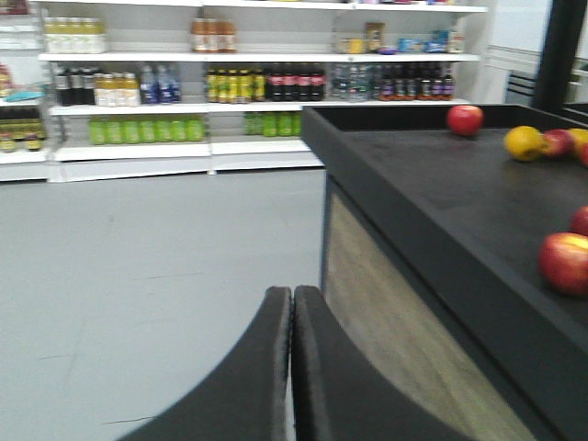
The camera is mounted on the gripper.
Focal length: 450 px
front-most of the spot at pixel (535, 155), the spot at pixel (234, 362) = spot at pixel (234, 362)
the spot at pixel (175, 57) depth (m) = 2.78
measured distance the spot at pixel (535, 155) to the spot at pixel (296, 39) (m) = 2.36
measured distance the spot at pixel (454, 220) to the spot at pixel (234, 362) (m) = 0.80
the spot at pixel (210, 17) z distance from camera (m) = 3.00
